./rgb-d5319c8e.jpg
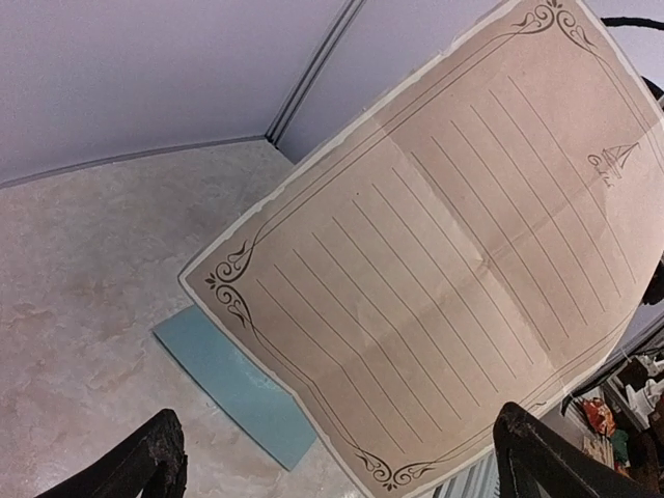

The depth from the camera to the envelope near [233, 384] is 38.7 cm.
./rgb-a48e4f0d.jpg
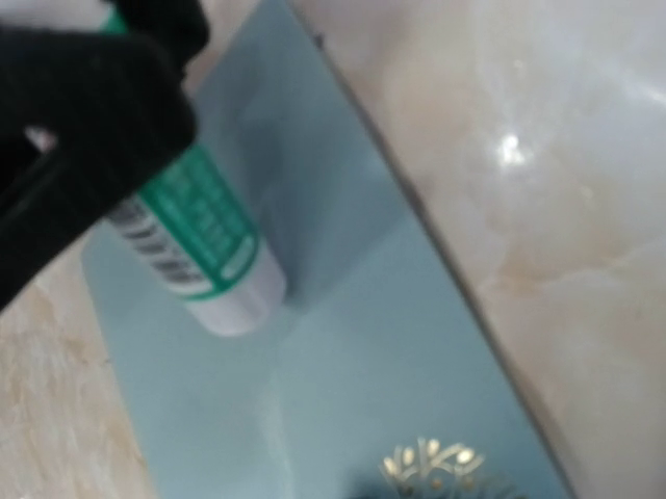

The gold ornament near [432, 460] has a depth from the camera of 8.6 cm.
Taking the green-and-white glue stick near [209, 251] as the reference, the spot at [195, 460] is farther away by 4.7 cm.
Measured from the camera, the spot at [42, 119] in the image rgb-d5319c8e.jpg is 37.8 cm away.
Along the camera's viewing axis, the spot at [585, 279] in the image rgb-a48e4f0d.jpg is 7.1 cm out.
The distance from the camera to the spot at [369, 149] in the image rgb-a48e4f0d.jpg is 9.4 cm.
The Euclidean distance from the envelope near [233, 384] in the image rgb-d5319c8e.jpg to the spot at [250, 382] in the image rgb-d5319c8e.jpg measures 2.1 cm.
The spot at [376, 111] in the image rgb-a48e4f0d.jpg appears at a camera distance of 9.4 cm.
